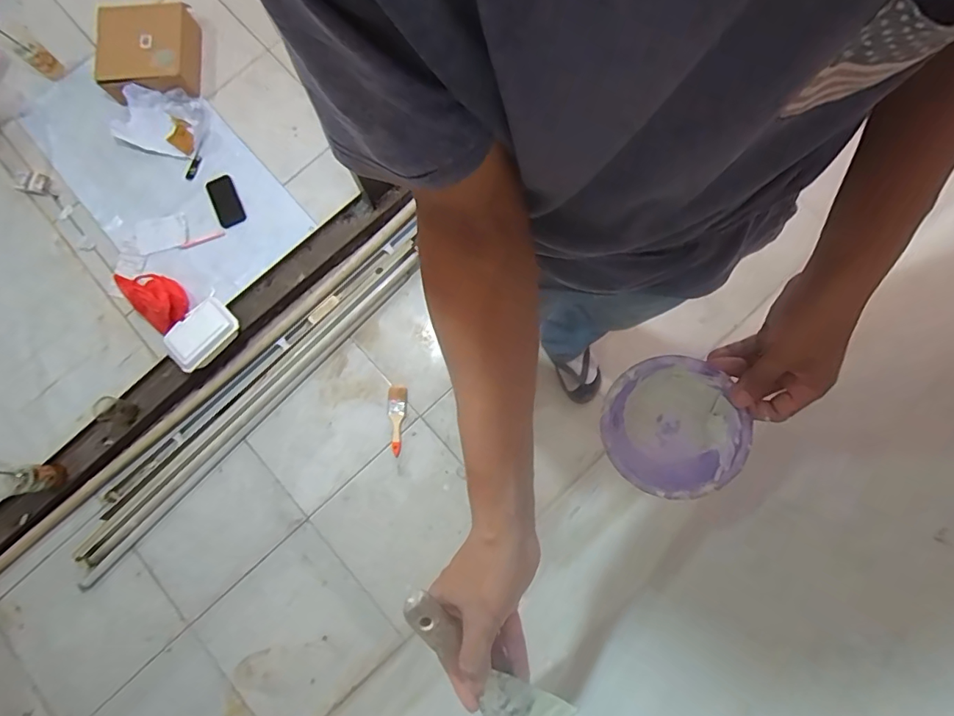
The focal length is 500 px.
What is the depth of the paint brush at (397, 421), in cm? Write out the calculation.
Edge pixels: (397, 385), (397, 458)
Actual size parallel to the image plane ≈ 19.9 cm
Apparent size = 458 - 385 = 73 px
Depth = focal length * actual size / apparent size = 500 * 19.9 / 73 = 136.3 cm
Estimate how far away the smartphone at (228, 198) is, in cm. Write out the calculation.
Edge pixels: (216, 177), (235, 225)
Actual size parallel to the image plane ≈ 15.7 cm
Apparent size = sqrt((235 - 216)^2 + (225 - 177)^2) = 52 px
Depth = focal length * actual size / apparent size = 500 * 15.7 / 52 = 151.0 cm
